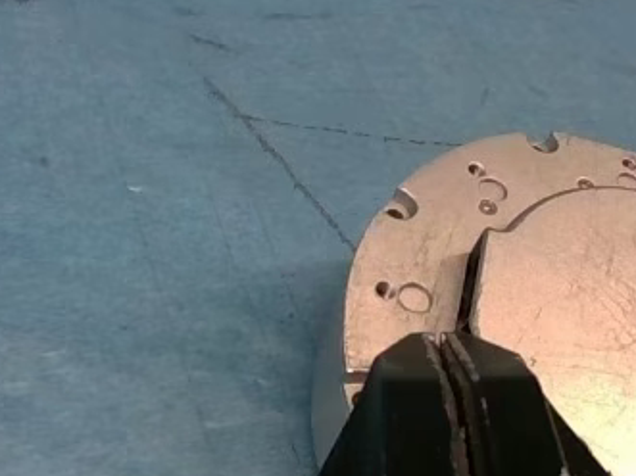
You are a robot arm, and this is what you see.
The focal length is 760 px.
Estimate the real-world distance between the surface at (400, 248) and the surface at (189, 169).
5.8 centimeters
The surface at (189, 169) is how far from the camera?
16.2 centimeters
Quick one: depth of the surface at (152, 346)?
13.4 centimeters
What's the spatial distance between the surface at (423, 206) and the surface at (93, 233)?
6.3 centimeters
